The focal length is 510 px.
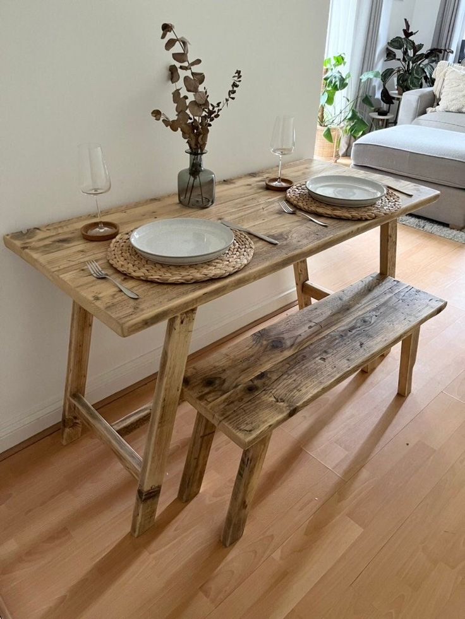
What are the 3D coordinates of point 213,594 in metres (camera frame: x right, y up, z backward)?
(-0.05, -0.73, -1.29)

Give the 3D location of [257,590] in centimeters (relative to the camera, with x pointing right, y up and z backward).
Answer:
(6, -72, -130)

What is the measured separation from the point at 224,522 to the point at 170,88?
51.9 inches

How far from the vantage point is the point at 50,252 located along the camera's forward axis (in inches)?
50.5

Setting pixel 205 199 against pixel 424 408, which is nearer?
pixel 205 199

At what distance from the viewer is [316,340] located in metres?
1.58

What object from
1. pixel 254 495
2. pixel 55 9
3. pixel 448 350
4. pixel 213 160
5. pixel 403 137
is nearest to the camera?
pixel 55 9

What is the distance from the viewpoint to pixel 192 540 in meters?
1.42

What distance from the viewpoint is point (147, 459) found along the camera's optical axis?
1.34 m

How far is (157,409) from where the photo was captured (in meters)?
1.28

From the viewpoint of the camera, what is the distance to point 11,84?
4.09ft

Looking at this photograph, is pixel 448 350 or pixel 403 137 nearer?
pixel 448 350

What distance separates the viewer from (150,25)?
1.44 meters

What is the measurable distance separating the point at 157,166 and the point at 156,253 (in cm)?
58

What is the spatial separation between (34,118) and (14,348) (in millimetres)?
677

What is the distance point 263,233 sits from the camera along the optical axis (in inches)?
56.4

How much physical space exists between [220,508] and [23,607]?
0.56m

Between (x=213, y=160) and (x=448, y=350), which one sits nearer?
(x=213, y=160)

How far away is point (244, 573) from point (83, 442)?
0.70 metres

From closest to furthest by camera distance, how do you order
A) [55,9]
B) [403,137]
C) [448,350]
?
[55,9], [448,350], [403,137]

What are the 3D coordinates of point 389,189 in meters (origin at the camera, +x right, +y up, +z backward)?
(0.55, 0.42, -1.77)

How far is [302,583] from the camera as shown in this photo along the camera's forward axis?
132cm

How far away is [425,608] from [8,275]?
1.42m
